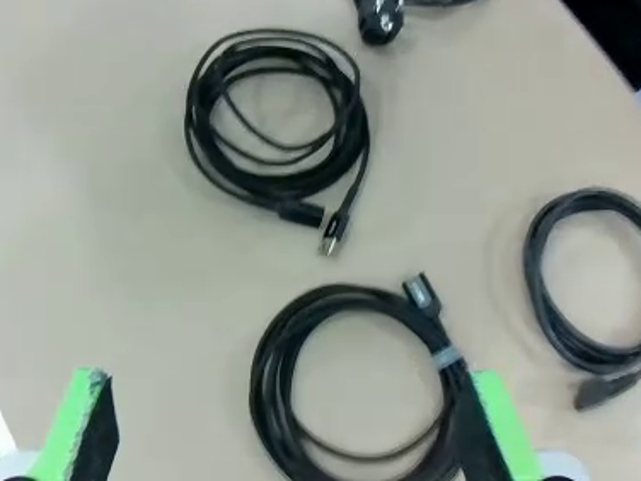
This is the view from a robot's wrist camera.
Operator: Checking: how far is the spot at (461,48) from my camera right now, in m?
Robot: approximately 0.510 m
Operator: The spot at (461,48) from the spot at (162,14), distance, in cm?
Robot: approximately 26.0 cm
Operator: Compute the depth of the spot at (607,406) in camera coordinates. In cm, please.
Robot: approximately 43.2 cm
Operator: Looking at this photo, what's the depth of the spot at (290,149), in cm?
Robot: approximately 46.1 cm
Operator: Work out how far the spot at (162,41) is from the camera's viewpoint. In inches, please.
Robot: approximately 19.2 in
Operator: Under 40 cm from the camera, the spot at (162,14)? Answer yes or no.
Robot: no
